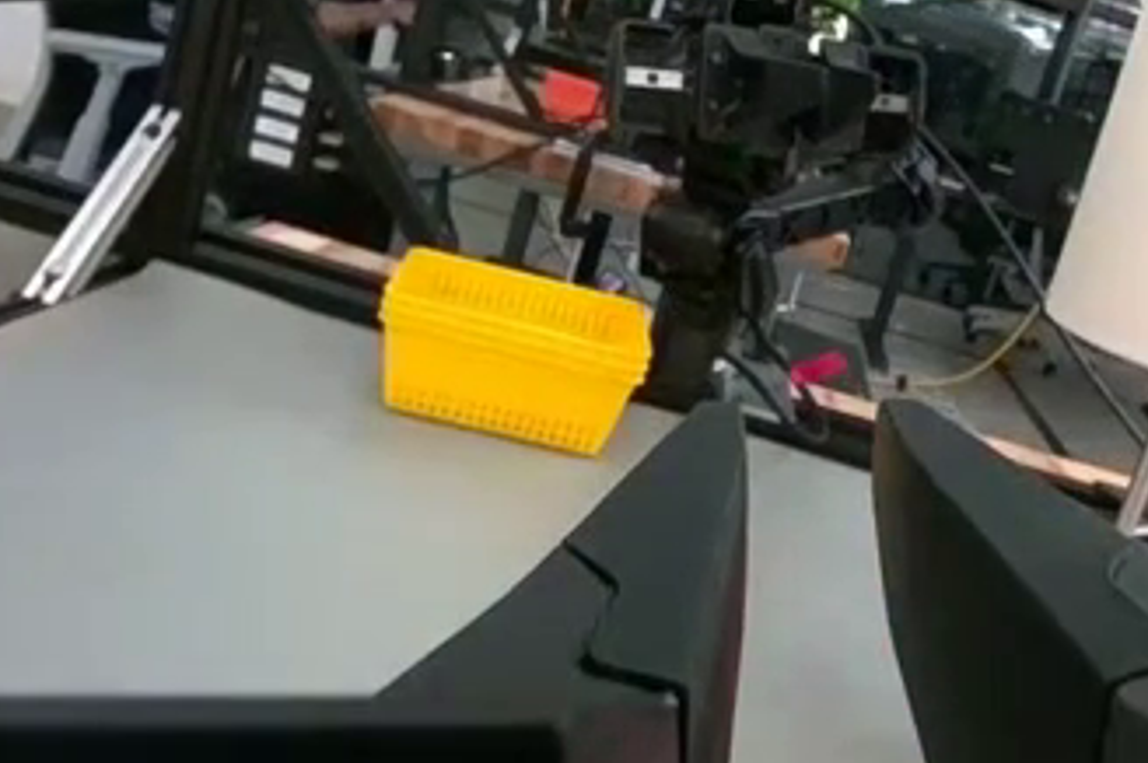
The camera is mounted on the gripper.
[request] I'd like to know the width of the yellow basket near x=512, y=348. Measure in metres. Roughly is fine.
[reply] 0.14 metres
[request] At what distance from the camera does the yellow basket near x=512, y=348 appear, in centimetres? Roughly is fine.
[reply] 64 centimetres
